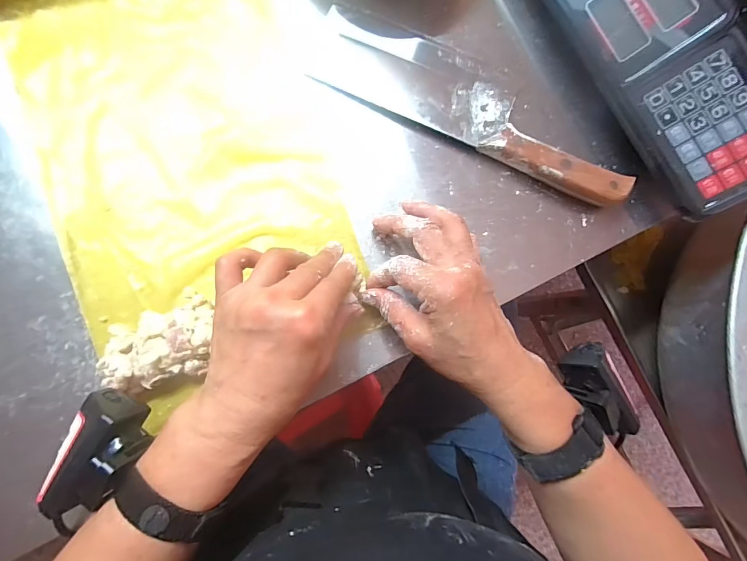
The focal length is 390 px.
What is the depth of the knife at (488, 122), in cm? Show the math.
Edge pixels: (312, 43), (633, 190)
Real span parallel to the image plane ≈ 30.6 cm
Span in the image = sqrt((633 - 312)^2 + (190 - 43)^2) = 353 px
Distance = focal length * real span / span in the image = 390 * 30.6 / 353 = 33.8 cm
